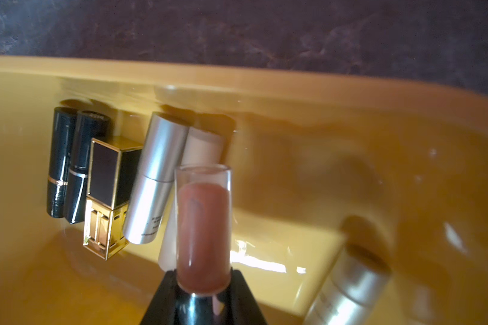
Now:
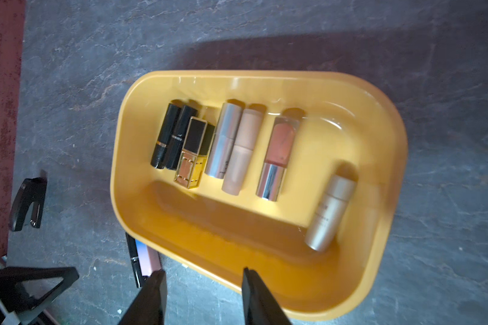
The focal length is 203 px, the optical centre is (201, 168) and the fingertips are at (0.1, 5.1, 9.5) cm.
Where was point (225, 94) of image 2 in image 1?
[155, 96]
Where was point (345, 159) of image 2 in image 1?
[369, 218]
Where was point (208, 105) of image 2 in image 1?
[128, 110]
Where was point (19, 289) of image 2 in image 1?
out of view
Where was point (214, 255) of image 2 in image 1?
out of view
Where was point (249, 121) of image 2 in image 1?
[199, 151]
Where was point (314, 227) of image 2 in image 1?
out of view
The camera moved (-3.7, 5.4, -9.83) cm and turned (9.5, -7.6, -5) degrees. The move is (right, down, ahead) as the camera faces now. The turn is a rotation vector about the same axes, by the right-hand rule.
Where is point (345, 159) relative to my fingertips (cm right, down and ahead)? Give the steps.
Same point in image 1: (369, 218)
Lens distortion: small
Without the rotation = (369, 218) rotated by (-9.5, 7.6, 5) degrees = (427, 285)
Disparity in y = 285 − 159 = 126 px
Pixels from centre = 285 − 168 = 117 px
Depth = (focal length × move down − pixels from centre × move ahead) ÷ disparity = (203 × 5.4 − 117 × (-9.83)) ÷ 126 = (1096.2 − (-1150.11)) ÷ 126 = 2246.31 ÷ 126 = 17.8 cm
Right of the camera = (x − centre x) × depth ÷ focal length = (345 − 201) × 17.8 ÷ 203 = 12.6 cm
Down from the camera = (y − centre y) × depth ÷ focal length = (159 − 168) × 17.8 ÷ 203 = -0.8 cm
From the fingertips = (right, down, depth) − fingertips = (12.6, -0.8, 17.8) − (0.1, 5.1, 9.5) = (12.5, -5.9, 8.3) cm
Between the fingers? no
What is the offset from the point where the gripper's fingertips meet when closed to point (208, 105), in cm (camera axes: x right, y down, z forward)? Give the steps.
Same point in image 1: (128, 110)
Lens distortion: small
Without the rotation = (128, 110) rotated by (-9.5, 7.6, 5) degrees = (163, 142)
Disparity in x = 163 − 208 = -45 px
Pixels from centre = 163 − 201 = -38 px
Depth = (focal length × move right − pixels from centre × move ahead) ÷ disparity = (203 × (-3.7) − (-38) × (-9.83)) ÷ (-45) = (-751.1 − 373.54) ÷ (-45) = -1124.64 ÷ (-45) = 25.0 cm
Right of the camera ≈ 0.9 cm
Down from the camera ≈ -7.2 cm
From the fingertips = (right, down, depth) − fingertips = (0.9, -7.2, 25.0) − (0.1, 5.1, 9.5) = (0.8, -12.3, 15.5) cm
Between the fingers? no
